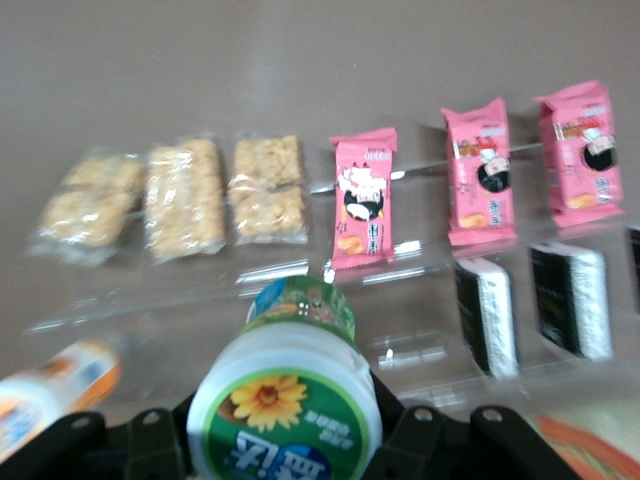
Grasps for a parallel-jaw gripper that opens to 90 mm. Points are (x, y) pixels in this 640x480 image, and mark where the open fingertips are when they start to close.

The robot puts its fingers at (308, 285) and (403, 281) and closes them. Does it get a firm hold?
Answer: No

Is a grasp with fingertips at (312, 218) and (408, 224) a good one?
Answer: Yes

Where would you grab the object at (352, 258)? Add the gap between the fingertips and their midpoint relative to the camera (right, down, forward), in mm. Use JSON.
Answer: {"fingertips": [[322, 203], [395, 203]], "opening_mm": 68, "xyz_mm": [32, -34, 355]}

